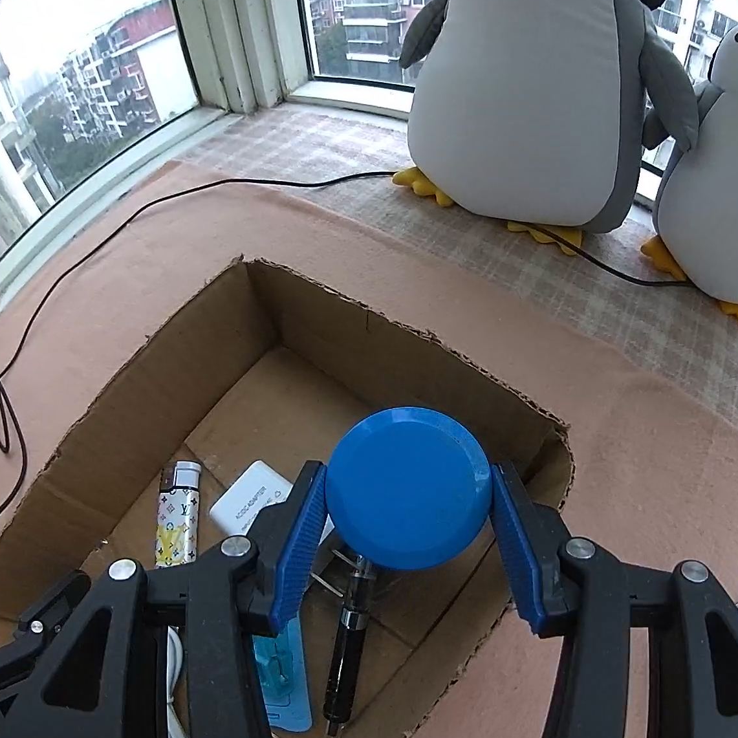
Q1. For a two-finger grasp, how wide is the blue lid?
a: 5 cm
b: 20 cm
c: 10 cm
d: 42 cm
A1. a

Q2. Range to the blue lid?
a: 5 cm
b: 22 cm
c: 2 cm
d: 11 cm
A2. d

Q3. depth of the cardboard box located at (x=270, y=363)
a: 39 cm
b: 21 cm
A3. b

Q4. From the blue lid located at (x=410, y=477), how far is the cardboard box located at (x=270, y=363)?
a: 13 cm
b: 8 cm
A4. a

